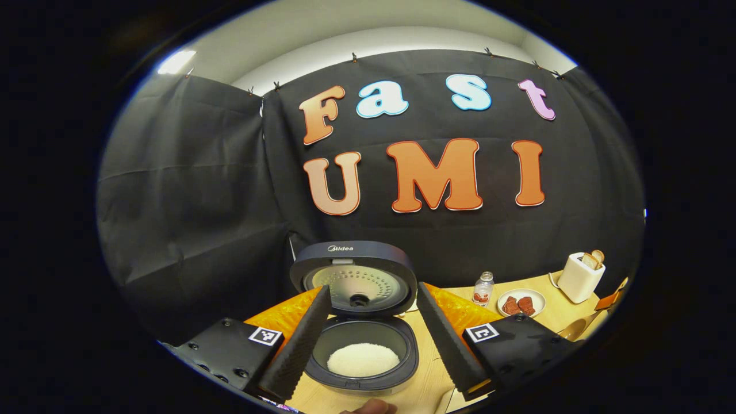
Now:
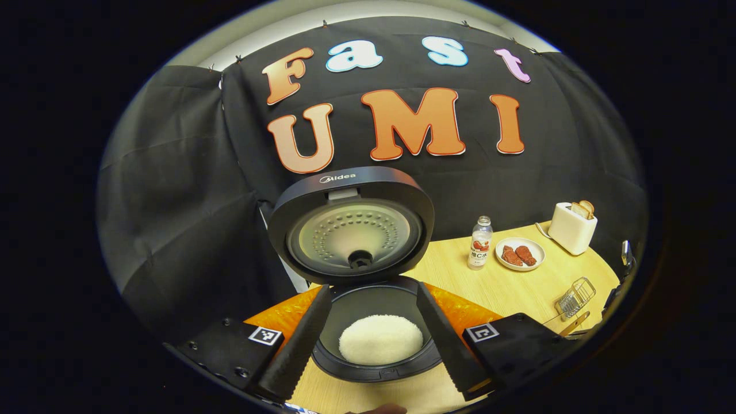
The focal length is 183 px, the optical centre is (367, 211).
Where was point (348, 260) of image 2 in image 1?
[349, 300]
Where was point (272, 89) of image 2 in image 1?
[308, 129]
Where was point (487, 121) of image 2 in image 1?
[508, 171]
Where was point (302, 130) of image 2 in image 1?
[333, 175]
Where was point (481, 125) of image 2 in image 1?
[500, 176]
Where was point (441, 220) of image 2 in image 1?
[453, 270]
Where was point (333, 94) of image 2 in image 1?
[362, 142]
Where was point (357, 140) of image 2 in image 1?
[381, 190]
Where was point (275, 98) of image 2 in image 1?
[311, 138]
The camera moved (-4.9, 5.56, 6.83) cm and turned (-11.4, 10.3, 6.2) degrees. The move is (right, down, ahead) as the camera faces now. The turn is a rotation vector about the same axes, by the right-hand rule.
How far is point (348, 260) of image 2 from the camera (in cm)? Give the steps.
Same point in image 1: (349, 300)
Lens distortion: too large to triangulate
Depth ≈ 30.2 cm
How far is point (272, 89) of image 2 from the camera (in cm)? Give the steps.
Same point in image 1: (308, 129)
Lens distortion: too large to triangulate
Depth ≈ 56.7 cm
